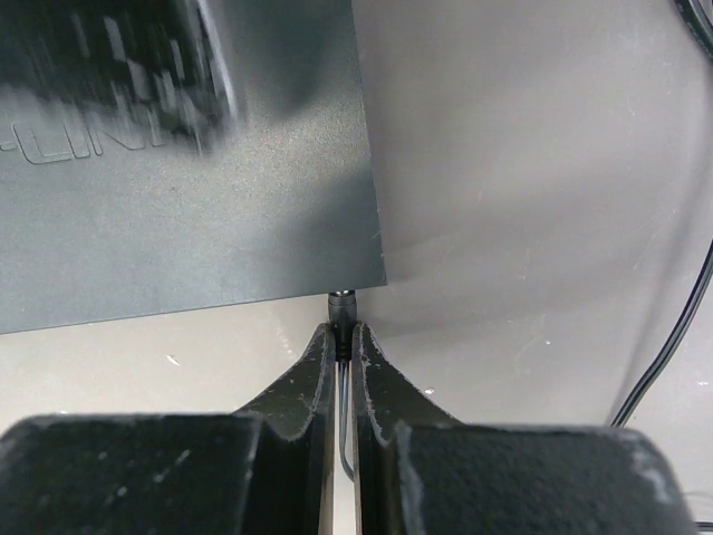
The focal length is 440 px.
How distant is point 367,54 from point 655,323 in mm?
129

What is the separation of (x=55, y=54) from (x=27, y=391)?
4.95 inches

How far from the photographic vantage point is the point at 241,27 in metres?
0.095

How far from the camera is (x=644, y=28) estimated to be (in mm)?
117

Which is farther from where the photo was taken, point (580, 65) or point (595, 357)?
point (595, 357)

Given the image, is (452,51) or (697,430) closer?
(452,51)

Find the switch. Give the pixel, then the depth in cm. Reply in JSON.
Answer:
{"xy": [190, 212], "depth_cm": 10.9}

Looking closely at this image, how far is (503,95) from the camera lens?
123mm

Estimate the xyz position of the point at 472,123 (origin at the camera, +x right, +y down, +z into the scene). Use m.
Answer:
(0.033, -0.042, 0.126)

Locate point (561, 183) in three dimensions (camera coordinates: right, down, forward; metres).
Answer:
(0.062, -0.025, 0.132)

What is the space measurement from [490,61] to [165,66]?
8.4cm

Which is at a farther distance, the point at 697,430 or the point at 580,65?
the point at 697,430

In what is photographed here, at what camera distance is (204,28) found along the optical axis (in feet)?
0.315

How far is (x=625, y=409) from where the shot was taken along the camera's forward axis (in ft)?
0.528

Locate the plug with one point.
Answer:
[341,299]

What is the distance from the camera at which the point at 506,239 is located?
0.138 meters

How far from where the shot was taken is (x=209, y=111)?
0.102 metres

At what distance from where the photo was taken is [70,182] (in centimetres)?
10.7
